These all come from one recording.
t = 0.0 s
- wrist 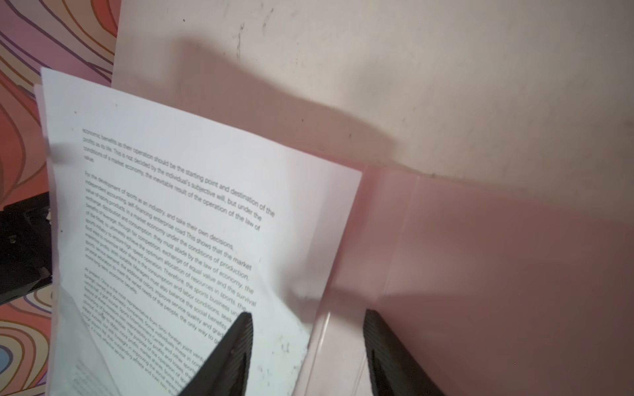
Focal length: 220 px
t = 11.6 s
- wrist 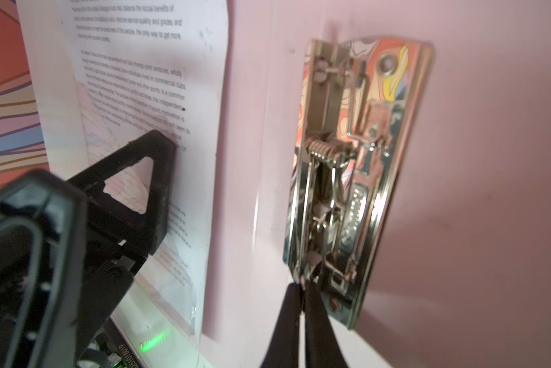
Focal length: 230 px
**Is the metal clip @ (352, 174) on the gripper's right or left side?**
right

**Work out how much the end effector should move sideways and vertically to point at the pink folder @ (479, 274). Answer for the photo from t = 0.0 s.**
right 60 mm / up 32 mm

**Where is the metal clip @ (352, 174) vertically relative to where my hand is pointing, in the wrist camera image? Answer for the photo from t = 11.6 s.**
up 52 mm

